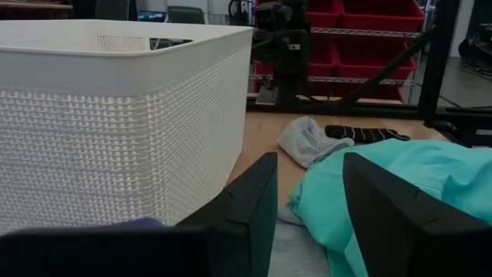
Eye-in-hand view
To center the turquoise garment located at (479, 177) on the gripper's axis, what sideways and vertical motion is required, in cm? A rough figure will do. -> Move the gripper 19 centimetres to the right and 11 centimetres down.
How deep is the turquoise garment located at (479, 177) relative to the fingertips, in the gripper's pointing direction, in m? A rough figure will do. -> 0.17 metres from the fingertips.
